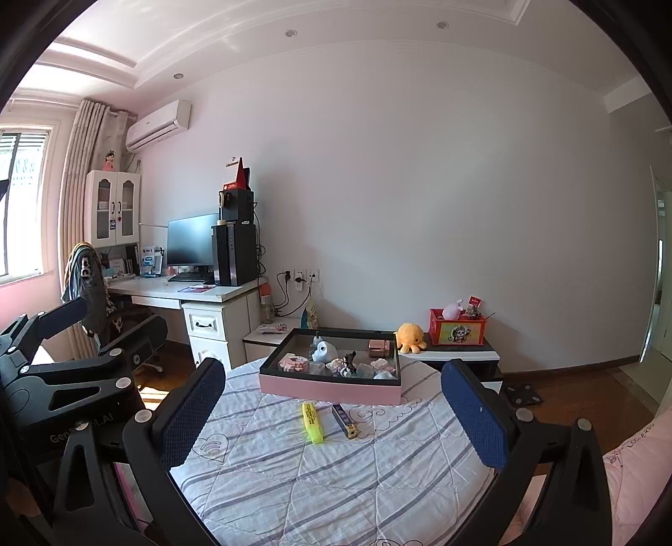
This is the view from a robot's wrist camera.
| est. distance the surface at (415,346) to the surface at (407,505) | 3.8 ft |
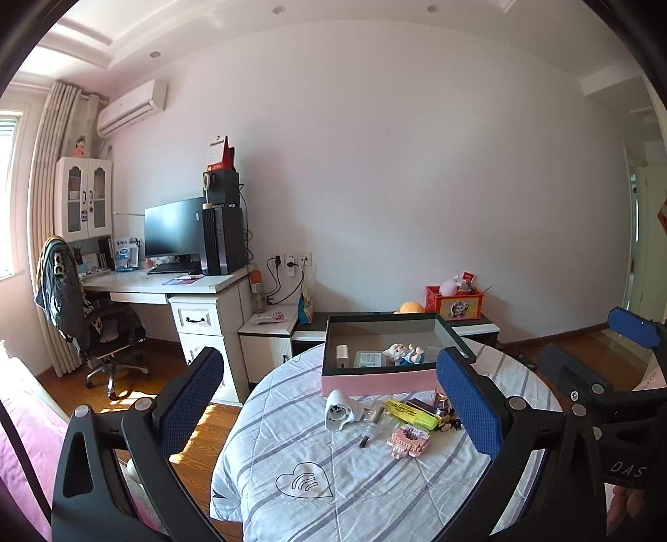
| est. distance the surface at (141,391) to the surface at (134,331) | 1.4 ft |
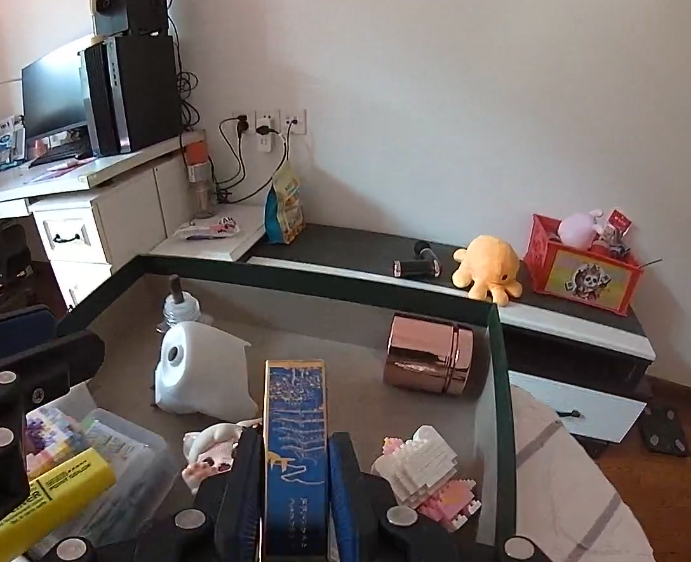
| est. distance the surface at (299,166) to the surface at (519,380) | 2.9 ft |
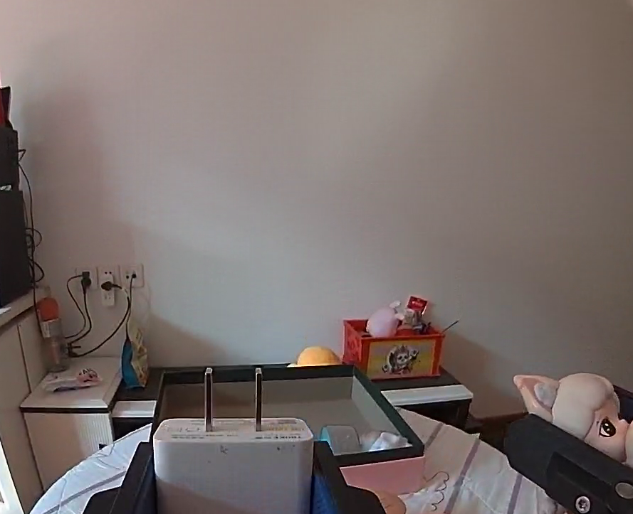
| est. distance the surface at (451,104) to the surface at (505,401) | 4.3 ft |
